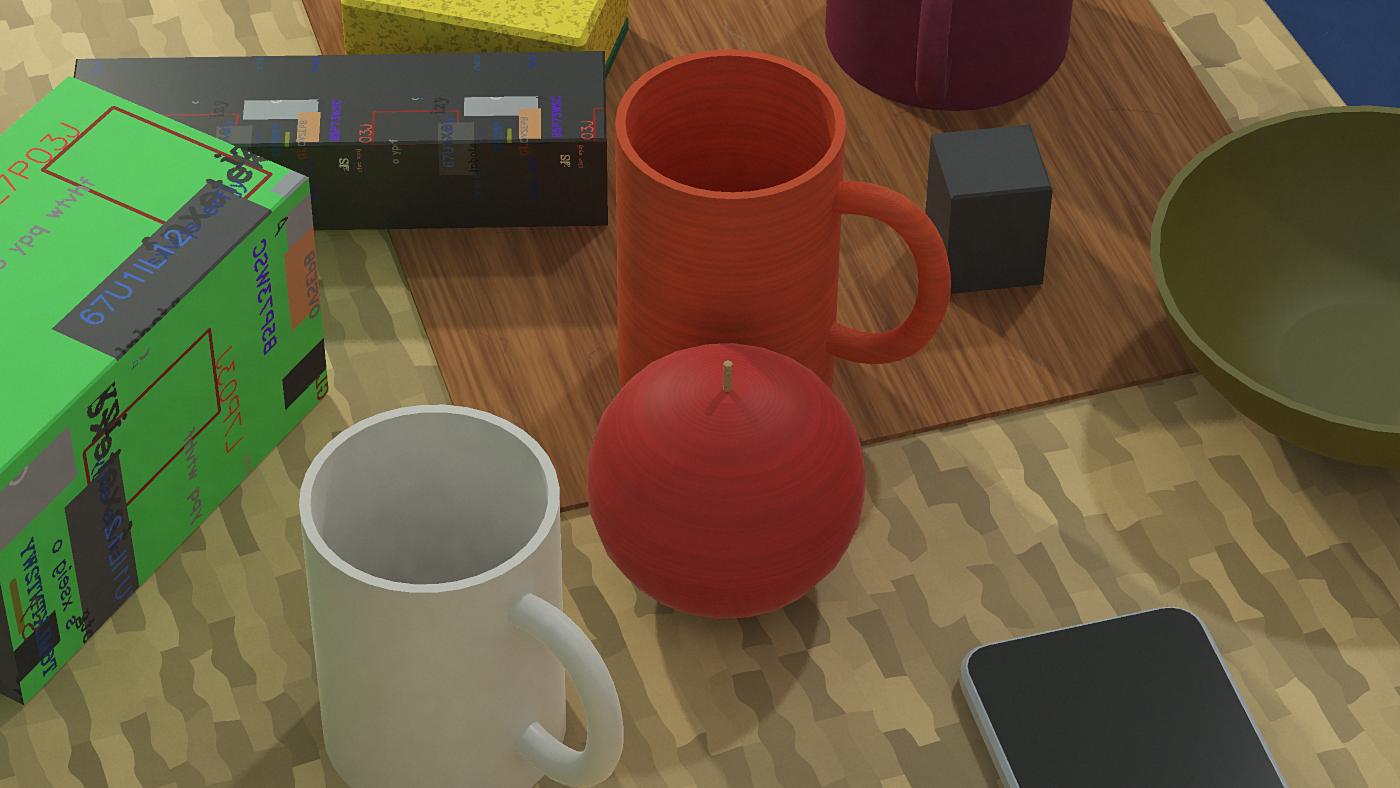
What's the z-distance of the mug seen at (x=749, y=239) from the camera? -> 104.4 cm
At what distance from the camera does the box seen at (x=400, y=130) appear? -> 115.2 cm
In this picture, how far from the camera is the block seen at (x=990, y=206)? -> 112.9 cm
